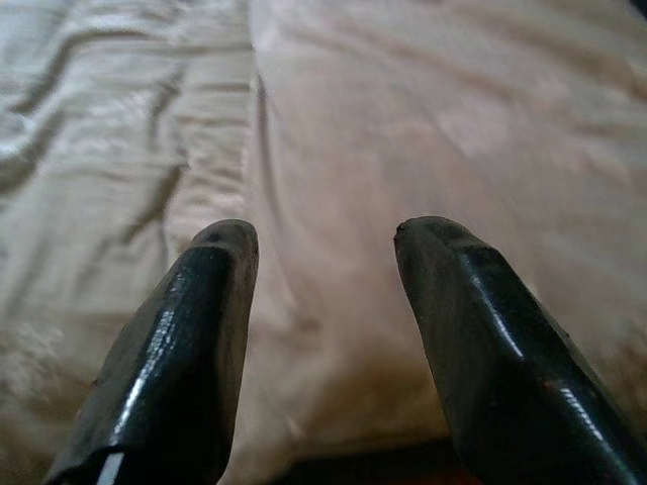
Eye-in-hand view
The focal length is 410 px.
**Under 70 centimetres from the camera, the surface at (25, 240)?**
Yes

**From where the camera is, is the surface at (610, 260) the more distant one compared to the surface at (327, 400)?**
Yes

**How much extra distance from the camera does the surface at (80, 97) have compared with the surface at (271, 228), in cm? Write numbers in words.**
Twenty-two centimetres

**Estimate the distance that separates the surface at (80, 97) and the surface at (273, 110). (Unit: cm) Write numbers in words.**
Twenty-nine centimetres

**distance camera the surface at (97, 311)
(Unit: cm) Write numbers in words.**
Thirty centimetres

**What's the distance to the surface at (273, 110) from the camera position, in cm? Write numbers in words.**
Twenty-seven centimetres

